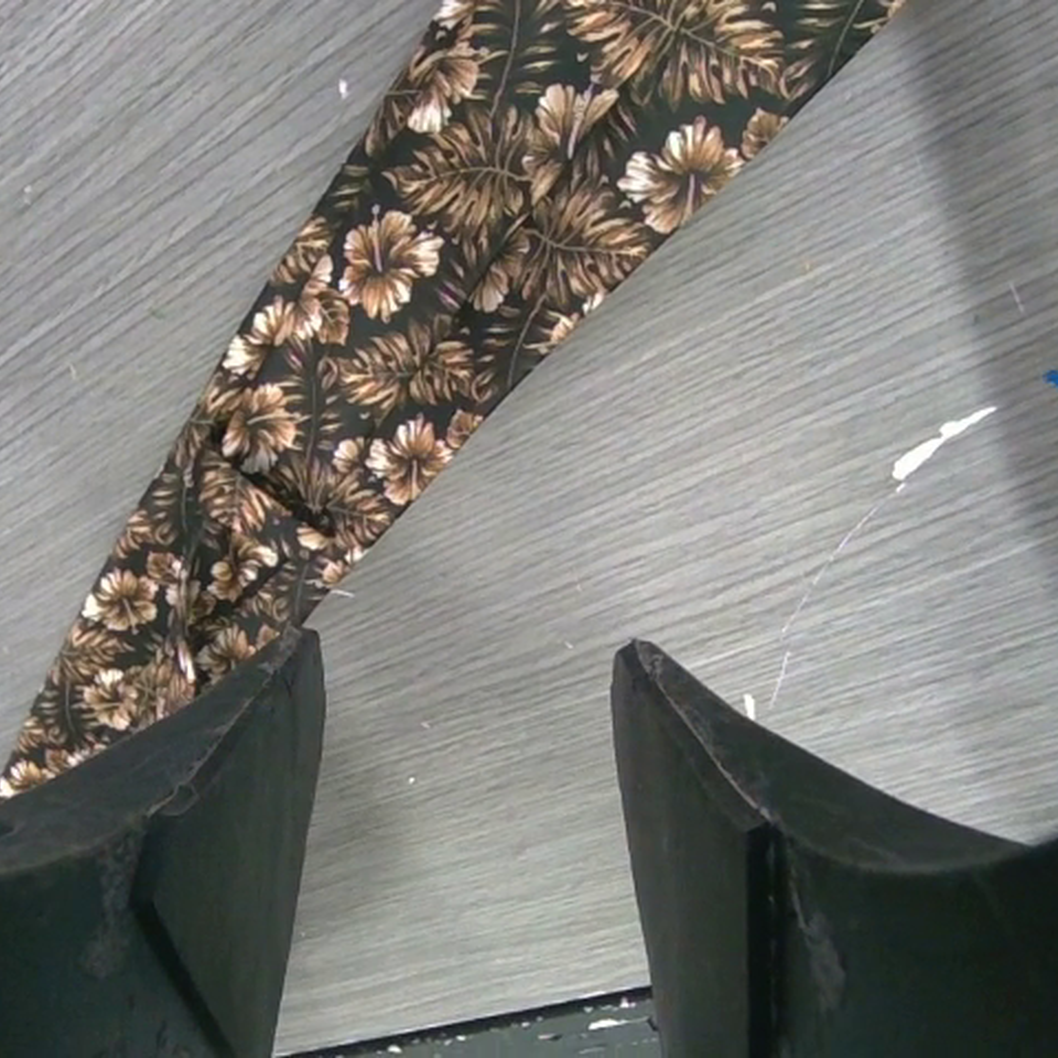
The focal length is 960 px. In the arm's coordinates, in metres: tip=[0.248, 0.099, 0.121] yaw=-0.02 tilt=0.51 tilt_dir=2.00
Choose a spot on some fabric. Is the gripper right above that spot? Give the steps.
Fabric: pixel (576, 115)
Going straight down, the gripper lands at: (573, 440)
Offset right in the picture ~ -0.001 m
Offset up in the picture ~ 0.078 m
Picture right, in the arm's axes = (cos(yaw), sin(yaw)) = (cos(-0.02), sin(-0.02)) = (1.000, -0.020)
Picture up, in the arm's axes = (-sin(yaw), cos(yaw)) = (0.020, 1.000)
Move = offset right * picture right + offset up * picture up = -0.001 * (1.000, -0.020) + 0.078 * (0.020, 1.000) = (0.001, 0.078) m
New position = tip + move = (0.248, 0.099) + (0.001, 0.078) = (0.249, 0.177) m
Length of the move = sqrt(0.001**2 + 0.078**2) = 0.078 m
Lined up (within 0.02 m)? 0.078 >= 0.02, so no
